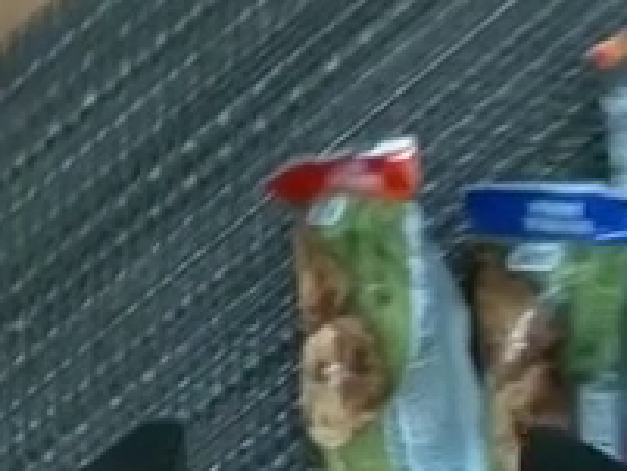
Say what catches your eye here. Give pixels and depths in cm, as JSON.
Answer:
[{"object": "red-and-green bar", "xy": [375, 425], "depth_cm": 21.8}]

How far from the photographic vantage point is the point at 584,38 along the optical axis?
236 mm

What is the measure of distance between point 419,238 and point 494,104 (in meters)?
0.043

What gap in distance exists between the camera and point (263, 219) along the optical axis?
0.775ft

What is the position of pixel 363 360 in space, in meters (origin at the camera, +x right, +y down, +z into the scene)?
(0.010, 0.027, 0.216)

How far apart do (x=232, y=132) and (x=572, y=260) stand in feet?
0.265

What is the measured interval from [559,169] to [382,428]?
7.4 cm

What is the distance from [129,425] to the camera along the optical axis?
240mm

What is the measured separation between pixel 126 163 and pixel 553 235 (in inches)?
3.83

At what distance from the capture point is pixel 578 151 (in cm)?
23.8

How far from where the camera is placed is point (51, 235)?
0.769ft

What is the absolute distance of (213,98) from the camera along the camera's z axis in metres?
0.233

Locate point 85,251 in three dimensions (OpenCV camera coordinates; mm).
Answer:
(-54, 4, 235)

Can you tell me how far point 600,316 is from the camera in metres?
0.217

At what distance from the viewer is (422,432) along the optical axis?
0.721ft
